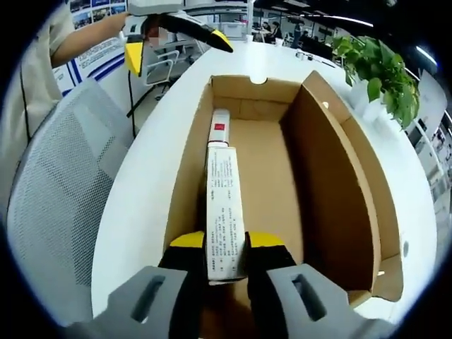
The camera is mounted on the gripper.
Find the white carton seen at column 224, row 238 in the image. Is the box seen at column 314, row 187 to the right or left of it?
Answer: right
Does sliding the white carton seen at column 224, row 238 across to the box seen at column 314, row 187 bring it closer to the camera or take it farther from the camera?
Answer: farther
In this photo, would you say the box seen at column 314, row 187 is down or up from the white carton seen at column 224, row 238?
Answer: up
